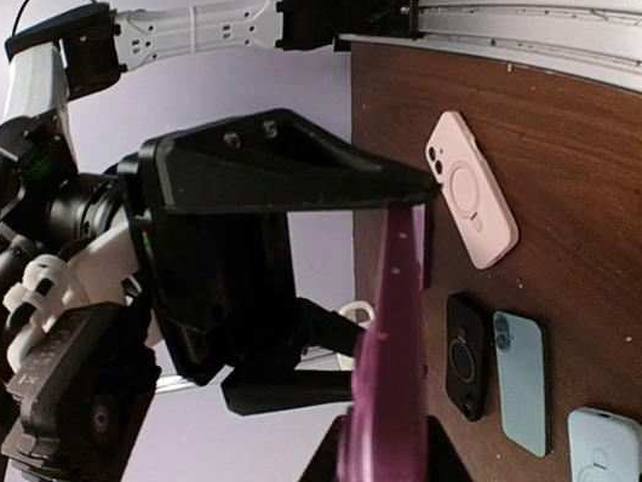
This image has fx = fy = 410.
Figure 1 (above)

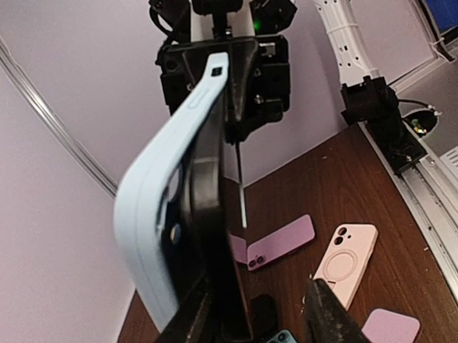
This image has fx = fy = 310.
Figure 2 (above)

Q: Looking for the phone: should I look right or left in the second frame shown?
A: right
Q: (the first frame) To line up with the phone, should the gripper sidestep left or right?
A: right
